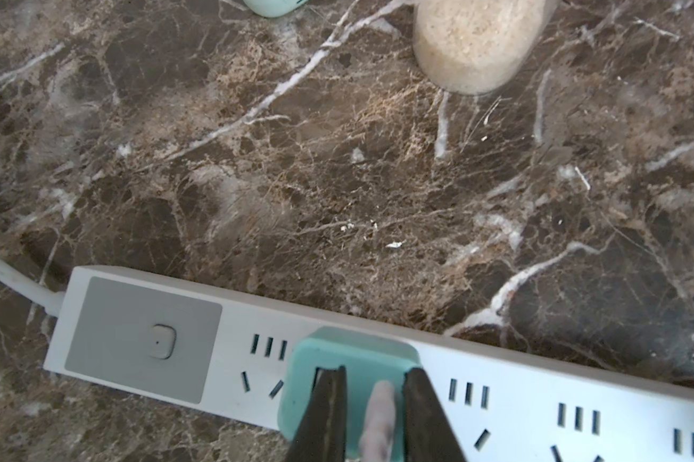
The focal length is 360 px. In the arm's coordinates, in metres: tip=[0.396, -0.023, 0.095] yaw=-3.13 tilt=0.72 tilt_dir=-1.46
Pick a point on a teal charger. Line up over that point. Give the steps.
Teal charger: at (375, 358)
Where the gripper would land: (373, 385)
Offset right in the picture ~ 0.000 m
Offset up in the picture ~ 0.005 m
Picture right, in the arm's axes = (cos(yaw), sin(yaw)) = (cos(-3.13), sin(-3.13)) = (-1.000, -0.012)
Picture up, in the arm's axes = (-sin(yaw), cos(yaw)) = (0.012, -1.000)
Move = offset right * picture right + offset up * picture up = 0.000 * (-1.000, -0.012) + 0.005 * (0.012, -1.000) = (0.000, -0.005) m
Goal = tip + move = (0.396, -0.023) + (0.000, -0.005) = (0.396, -0.028) m
Distance to move = sqrt(0.000**2 + (-0.005)**2) = 0.005 m
Lined up already (within 0.02 m)? 0.005 < 0.02, so yes
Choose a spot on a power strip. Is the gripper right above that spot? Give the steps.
Power strip: at (574, 433)
Where the gripper would land: (373, 385)
Offset right in the picture ~ 0.072 m
Offset up in the picture ~ -0.029 m
Picture right, in the arm's axes = (cos(yaw), sin(yaw)) = (cos(-3.13), sin(-3.13)) = (-1.000, -0.012)
Picture up, in the arm's axes = (-sin(yaw), cos(yaw)) = (0.012, -1.000)
Move = offset right * picture right + offset up * picture up = 0.072 * (-1.000, -0.012) + (-0.029) * (0.012, -1.000) = (-0.072, 0.028) m
Goal = tip + move = (0.396, -0.023) + (-0.072, 0.028) = (0.324, 0.005) m
Distance to move = sqrt((-0.072)**2 + 0.028**2) = 0.077 m
Lined up (within 0.02 m)? 0.077 >= 0.02, so no
